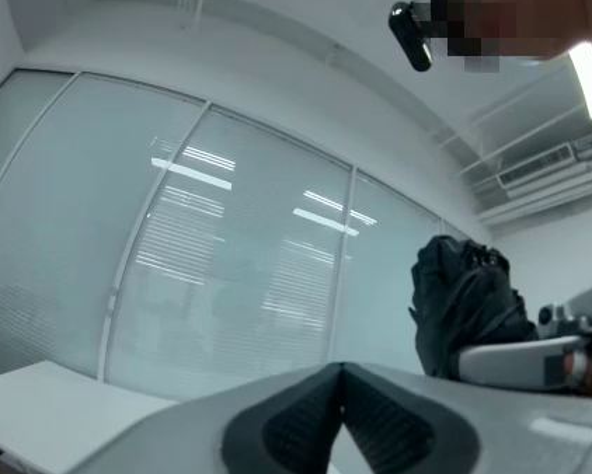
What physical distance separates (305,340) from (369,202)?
1.380 meters

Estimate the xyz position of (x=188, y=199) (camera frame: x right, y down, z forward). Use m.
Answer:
(-0.741, -0.263, 1.420)

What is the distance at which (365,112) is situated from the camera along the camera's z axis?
2346 mm

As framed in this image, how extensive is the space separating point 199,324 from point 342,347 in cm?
102.1

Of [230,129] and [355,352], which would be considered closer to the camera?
[355,352]

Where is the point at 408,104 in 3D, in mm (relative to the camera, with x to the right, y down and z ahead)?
(1551, -1972, 2571)

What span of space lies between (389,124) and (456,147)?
1.384m

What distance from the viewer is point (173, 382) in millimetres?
1049

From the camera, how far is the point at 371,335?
153.2 centimetres

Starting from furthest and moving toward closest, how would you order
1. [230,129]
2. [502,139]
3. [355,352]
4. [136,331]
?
[502,139] → [230,129] → [355,352] → [136,331]

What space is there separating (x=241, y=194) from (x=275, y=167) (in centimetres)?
37.6

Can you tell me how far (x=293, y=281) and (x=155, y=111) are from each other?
68.87 inches

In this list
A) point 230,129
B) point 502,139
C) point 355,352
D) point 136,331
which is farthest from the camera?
point 502,139

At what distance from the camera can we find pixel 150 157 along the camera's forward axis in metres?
1.394

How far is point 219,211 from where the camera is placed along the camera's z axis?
147.3cm

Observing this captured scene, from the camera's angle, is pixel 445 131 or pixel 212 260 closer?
pixel 212 260

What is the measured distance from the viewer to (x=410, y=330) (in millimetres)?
1676

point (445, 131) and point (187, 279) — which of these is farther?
point (445, 131)

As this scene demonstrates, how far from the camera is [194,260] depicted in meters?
1.326

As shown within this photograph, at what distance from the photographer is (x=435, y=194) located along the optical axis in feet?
7.911

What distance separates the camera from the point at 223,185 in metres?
1.535

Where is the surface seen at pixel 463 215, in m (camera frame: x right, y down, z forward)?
(2.461, -0.386, 2.573)

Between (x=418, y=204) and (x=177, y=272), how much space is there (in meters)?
2.432
